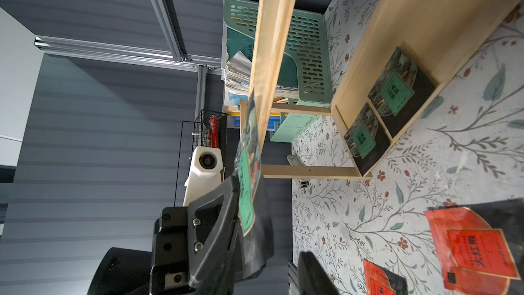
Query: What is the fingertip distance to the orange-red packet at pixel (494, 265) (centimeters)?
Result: 23.7
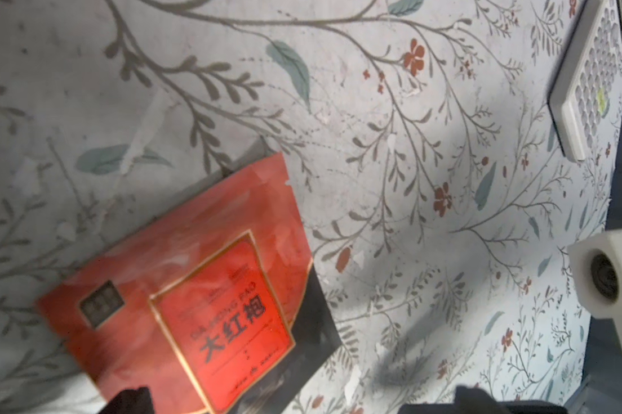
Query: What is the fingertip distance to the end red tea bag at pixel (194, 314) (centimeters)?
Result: 4.3
